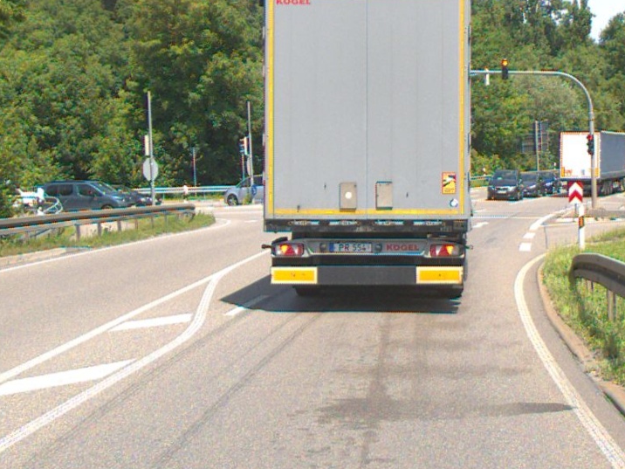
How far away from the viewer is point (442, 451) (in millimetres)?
8324

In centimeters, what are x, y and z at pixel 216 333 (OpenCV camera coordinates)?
(-102, 100, 1518)

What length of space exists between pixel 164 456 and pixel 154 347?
568 cm

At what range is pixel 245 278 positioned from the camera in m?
23.7

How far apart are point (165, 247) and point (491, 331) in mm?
18981

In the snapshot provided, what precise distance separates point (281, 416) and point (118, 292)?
1138 centimetres

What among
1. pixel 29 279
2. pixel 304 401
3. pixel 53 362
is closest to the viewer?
pixel 304 401

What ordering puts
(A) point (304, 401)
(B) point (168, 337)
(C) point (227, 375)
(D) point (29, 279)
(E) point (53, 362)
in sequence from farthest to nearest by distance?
(D) point (29, 279) → (B) point (168, 337) → (E) point (53, 362) → (C) point (227, 375) → (A) point (304, 401)

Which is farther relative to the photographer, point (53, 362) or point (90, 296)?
point (90, 296)

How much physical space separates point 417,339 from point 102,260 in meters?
14.6

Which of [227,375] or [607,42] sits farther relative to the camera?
[607,42]

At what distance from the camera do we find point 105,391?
428 inches

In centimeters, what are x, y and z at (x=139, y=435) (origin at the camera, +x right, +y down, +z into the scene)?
(-109, 120, 897)

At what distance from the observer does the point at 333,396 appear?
10.5 meters

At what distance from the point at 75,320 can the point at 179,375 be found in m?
5.08

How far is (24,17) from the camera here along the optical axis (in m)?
29.5

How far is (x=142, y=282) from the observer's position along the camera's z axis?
74.1 ft

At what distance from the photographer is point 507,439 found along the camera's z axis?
8.76m

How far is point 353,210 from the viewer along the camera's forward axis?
17009 millimetres

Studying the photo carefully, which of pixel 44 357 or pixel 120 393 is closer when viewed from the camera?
pixel 120 393

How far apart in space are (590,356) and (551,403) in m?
2.62

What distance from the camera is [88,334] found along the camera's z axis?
586 inches

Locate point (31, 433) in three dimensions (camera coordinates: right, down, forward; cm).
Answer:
(-177, 120, 900)
